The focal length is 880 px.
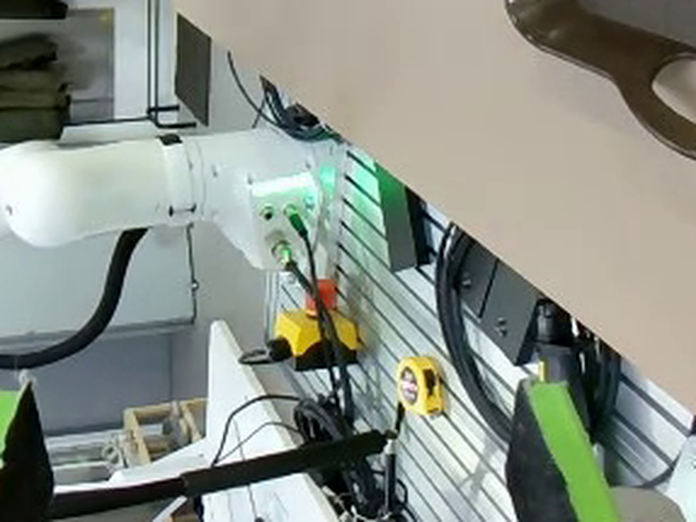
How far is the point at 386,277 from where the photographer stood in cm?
96.7

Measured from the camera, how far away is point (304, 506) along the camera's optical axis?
3.607 feet

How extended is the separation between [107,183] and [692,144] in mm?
800

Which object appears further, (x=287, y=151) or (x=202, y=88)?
(x=202, y=88)

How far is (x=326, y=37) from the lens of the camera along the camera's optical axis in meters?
0.692

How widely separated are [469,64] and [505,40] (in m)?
0.042

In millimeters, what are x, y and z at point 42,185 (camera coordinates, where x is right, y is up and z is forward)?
(-346, 82, 951)

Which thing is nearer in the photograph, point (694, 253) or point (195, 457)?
point (694, 253)

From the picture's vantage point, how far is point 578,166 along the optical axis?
0.427 meters

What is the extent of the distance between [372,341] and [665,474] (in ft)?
1.552

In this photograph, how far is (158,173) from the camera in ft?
3.364

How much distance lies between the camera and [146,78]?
4571 mm

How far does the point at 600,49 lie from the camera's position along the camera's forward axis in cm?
37.4

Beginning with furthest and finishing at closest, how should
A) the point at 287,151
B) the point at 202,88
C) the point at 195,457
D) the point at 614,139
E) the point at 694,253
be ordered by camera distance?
the point at 202,88
the point at 195,457
the point at 287,151
the point at 614,139
the point at 694,253

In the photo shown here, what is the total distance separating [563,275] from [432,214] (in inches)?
16.45

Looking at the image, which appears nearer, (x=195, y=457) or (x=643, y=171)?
(x=643, y=171)

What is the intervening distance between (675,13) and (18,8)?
14.084ft

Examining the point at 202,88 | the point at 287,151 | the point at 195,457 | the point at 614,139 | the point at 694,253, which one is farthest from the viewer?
the point at 202,88

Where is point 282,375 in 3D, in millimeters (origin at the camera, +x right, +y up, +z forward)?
(-88, -158, 1202)

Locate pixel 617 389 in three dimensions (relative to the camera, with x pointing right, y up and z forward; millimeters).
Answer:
(202, -98, 634)

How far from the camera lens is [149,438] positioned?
3608 millimetres

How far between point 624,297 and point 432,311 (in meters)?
0.486

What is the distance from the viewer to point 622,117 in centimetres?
39.1
